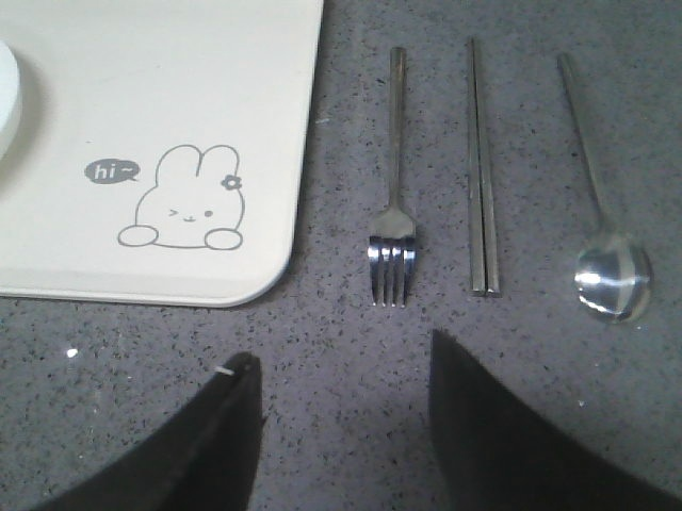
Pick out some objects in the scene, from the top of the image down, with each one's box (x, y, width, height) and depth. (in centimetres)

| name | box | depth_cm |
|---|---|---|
| white tray | [0, 0, 323, 307] | 31.2 |
| metal chopstick | [469, 37, 32, 259] | 26.6 |
| silver fork | [368, 47, 48, 260] | 27.2 |
| silver spoon | [558, 53, 95, 270] | 26.5 |

